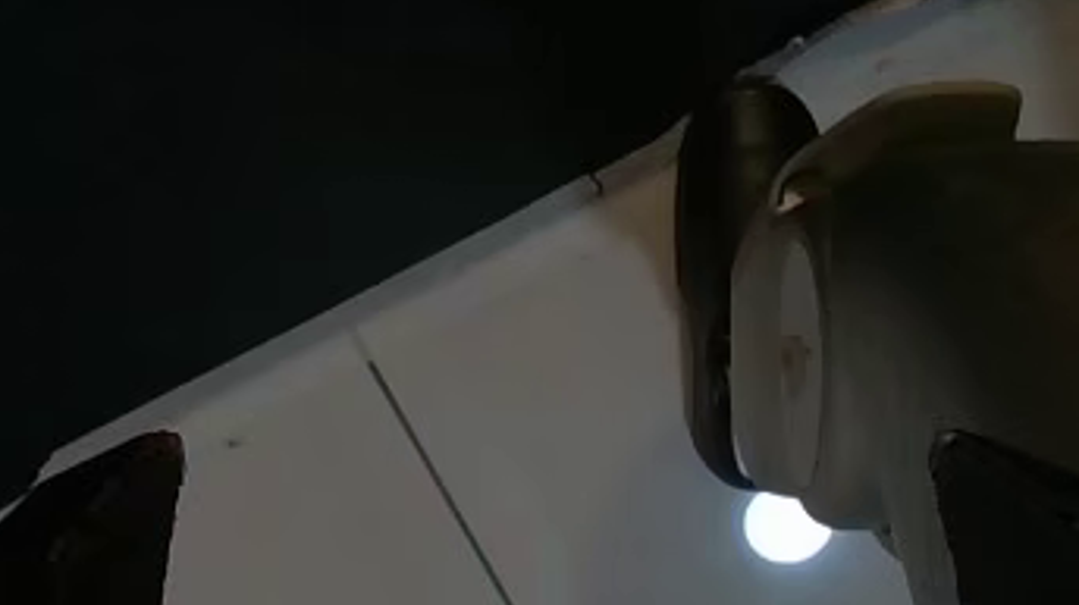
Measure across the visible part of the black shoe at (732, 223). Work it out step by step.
Real span: about 17.0 cm
Edge pixels: (692, 433), (760, 79)
Apparent span = sqrt((760 - 692)^2 + (433 - 79)^2) = 360 px
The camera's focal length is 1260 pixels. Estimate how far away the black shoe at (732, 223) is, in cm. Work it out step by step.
Distance = focal length * real span / apparent span = 1260 * 17.0 / 360 = 59.5 cm
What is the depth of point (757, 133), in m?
0.564
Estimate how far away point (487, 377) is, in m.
0.612
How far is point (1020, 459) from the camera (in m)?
0.101
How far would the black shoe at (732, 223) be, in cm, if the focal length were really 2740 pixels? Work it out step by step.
Distance = focal length * real span / apparent span = 2740 * 17.0 / 360 = 129.4 cm
